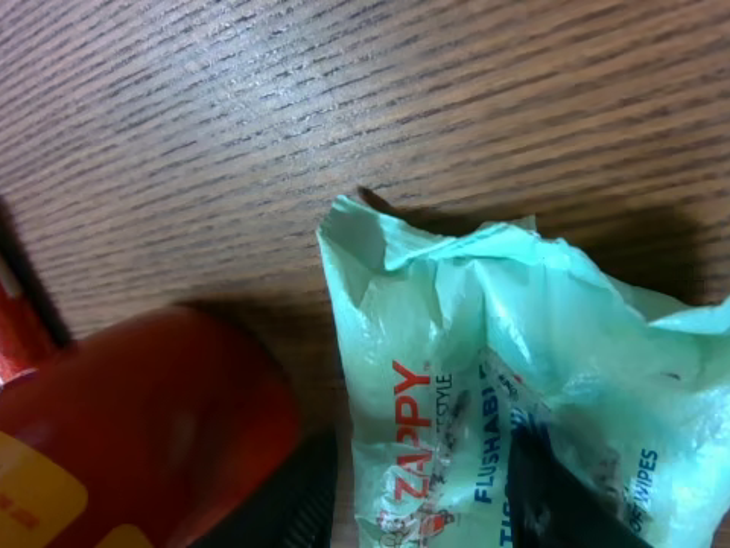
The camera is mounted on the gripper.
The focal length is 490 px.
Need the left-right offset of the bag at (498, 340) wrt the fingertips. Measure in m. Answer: right: 0.012 m
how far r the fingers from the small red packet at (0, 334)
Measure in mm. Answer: about 136 mm
